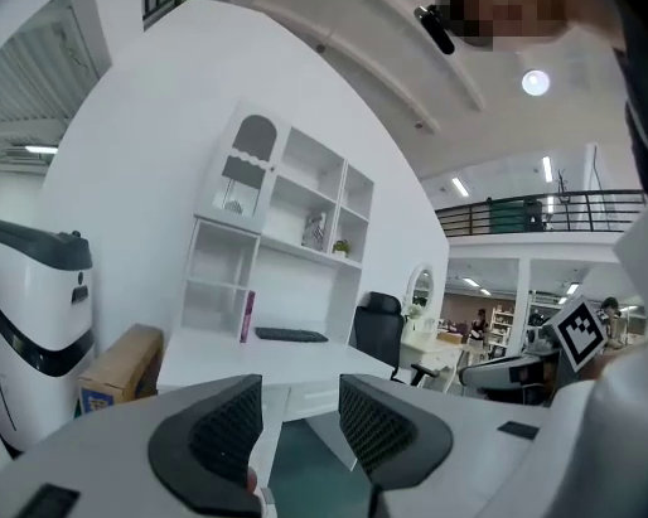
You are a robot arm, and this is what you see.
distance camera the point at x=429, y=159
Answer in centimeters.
Around 545.0 cm

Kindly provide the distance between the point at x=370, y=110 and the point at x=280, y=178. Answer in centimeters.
Around 168.6 cm

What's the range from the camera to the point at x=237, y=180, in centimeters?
Around 79.1 cm

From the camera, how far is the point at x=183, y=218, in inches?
Around 35.4 in

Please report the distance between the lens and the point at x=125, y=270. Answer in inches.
Around 28.0 in

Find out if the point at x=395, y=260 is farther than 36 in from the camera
Yes

